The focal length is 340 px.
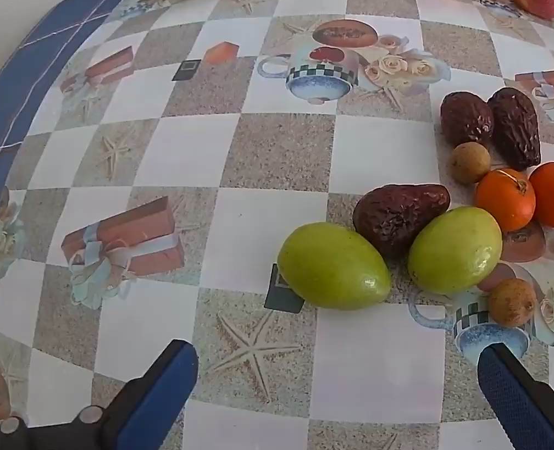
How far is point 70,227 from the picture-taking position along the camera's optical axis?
213 mm

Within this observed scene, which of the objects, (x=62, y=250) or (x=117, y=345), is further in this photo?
(x=62, y=250)

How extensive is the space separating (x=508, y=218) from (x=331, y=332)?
0.11m

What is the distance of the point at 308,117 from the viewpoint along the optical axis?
0.22 metres

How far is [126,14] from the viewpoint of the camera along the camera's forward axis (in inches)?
13.29

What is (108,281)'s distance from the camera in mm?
191

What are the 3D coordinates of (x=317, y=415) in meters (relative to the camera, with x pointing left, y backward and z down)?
(-0.017, -0.143, 0.092)

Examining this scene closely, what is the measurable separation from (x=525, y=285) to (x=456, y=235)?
4.9 cm

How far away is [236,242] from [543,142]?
0.22 metres

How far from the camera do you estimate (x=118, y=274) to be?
0.627 feet

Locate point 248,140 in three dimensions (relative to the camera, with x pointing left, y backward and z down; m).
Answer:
(0.019, -0.215, -0.055)

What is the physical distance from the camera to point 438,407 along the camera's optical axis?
133 millimetres

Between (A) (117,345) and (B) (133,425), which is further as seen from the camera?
(A) (117,345)

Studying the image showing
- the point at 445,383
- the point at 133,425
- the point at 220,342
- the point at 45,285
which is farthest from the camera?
the point at 45,285

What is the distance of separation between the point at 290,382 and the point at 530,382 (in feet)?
0.37

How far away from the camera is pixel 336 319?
161 mm

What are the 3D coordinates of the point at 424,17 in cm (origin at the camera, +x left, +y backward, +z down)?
(-12.2, -24.1, -19.1)

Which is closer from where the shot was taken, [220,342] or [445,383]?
[445,383]

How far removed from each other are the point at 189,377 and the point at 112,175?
0.17 metres

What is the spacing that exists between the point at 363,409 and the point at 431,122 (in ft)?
0.59

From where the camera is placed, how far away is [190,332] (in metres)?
0.17

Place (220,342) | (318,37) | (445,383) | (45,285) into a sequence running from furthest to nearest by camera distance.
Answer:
(318,37)
(45,285)
(220,342)
(445,383)

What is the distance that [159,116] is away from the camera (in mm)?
240
